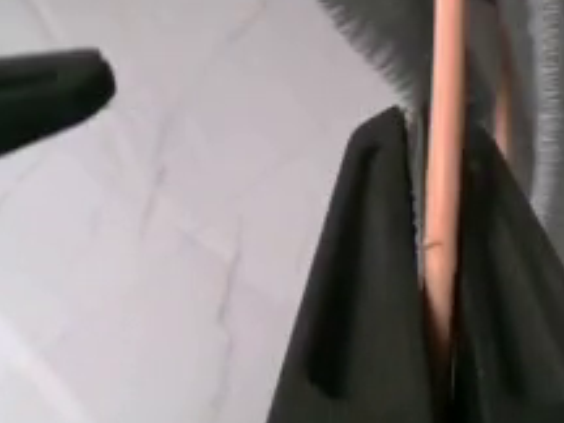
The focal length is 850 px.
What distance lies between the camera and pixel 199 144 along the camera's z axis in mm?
2007

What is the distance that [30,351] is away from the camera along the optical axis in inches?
66.32

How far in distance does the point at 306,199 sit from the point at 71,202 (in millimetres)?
567

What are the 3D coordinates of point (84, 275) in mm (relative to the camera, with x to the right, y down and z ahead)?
(-403, 127, 1792)

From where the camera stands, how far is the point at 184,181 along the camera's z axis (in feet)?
6.32

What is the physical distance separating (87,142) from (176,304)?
646 mm

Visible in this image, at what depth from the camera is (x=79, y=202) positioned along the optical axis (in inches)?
77.46

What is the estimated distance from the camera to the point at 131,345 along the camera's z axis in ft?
5.32

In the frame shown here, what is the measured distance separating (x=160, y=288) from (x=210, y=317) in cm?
14.6

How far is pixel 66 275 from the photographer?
180.6cm

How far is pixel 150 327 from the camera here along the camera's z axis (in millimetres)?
1642

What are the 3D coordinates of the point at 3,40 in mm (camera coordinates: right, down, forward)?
(-855, -534, 2651)

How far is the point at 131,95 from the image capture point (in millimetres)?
2229

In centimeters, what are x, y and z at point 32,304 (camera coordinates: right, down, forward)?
(-50.1, 18.3, 177.0)

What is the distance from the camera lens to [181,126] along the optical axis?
6.818ft

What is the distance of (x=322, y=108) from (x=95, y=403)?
2.730ft
